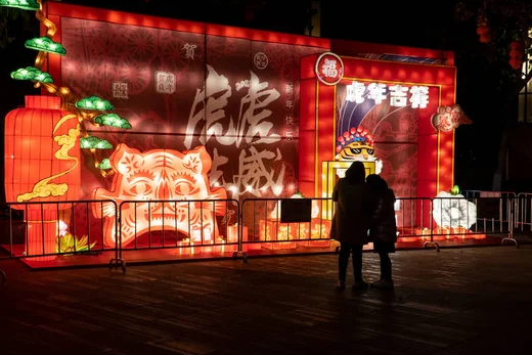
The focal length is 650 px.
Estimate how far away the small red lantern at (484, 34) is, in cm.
832.0
